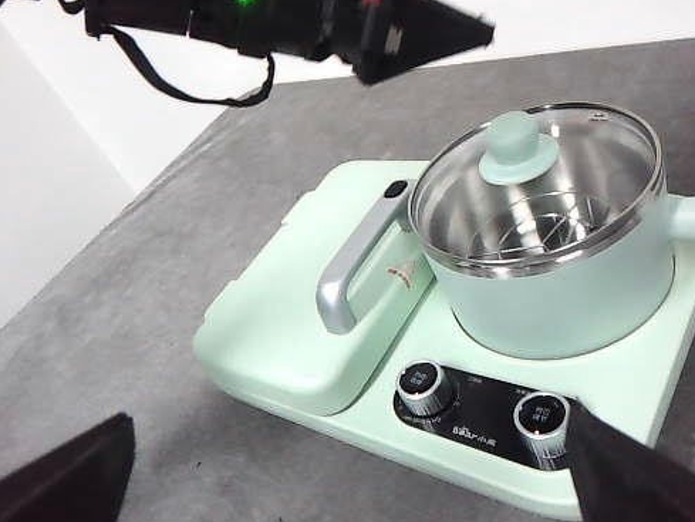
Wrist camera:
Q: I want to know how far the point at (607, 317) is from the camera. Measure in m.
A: 0.387
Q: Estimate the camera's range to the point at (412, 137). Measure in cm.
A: 79.6
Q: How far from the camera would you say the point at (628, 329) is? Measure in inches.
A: 15.7
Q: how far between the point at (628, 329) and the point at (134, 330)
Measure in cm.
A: 54.4
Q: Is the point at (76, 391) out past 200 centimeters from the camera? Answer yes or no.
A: no
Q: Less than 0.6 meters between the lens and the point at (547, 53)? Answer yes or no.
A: no
